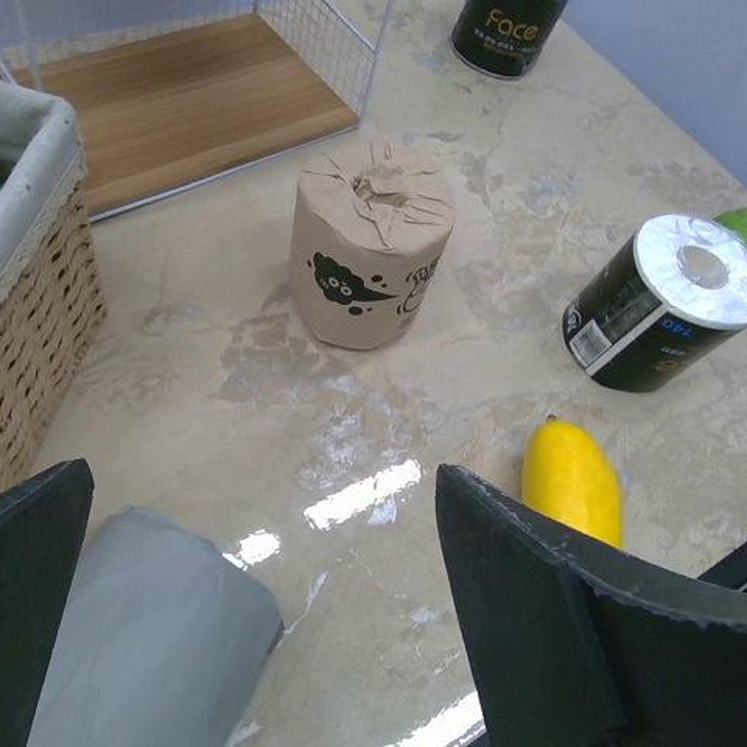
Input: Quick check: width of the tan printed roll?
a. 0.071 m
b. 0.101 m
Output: b.
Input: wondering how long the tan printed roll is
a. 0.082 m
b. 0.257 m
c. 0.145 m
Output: c.
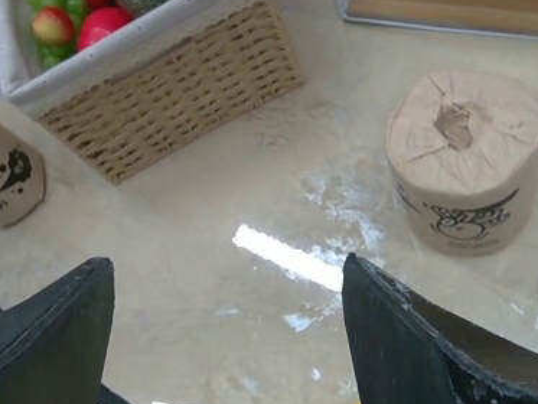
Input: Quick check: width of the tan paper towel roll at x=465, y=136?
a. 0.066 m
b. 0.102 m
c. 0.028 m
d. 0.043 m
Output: b.
